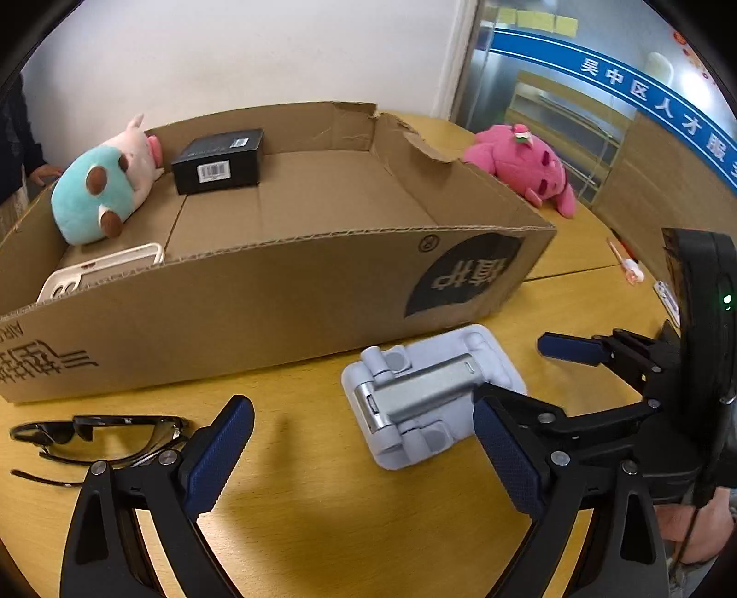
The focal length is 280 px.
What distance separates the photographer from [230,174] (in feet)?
0.84

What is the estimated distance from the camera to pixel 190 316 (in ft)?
0.33

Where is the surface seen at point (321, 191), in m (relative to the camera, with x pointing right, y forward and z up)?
(-0.046, 0.283, 0.136)

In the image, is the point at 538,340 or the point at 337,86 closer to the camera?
the point at 538,340

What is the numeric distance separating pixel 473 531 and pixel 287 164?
0.41m

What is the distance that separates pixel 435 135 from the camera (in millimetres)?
589

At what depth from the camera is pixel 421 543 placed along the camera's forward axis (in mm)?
105

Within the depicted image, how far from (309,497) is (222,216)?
0.25 meters

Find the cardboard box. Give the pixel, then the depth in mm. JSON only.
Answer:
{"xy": [277, 295], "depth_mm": 110}

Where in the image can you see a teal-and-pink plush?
[101, 188]

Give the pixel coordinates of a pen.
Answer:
[623,262]

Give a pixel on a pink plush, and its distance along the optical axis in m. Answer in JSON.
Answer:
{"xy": [525, 165], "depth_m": 0.351}

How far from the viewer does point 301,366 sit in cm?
16.1

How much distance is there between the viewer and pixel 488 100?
71.6 centimetres

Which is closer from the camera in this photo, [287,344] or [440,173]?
[287,344]

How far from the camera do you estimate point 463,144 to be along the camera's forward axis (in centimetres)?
58.6

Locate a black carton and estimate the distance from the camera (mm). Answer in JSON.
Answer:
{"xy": [216, 160], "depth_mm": 238}

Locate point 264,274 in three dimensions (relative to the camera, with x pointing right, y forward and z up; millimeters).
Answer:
(-37, 99, 16)

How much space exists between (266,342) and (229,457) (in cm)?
6.1

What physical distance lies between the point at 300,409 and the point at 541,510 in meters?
0.12

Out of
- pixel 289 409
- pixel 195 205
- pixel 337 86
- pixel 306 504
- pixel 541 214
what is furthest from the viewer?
pixel 337 86

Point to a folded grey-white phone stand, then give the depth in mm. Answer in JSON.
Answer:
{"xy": [429, 395], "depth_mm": 136}

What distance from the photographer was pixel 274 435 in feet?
0.44
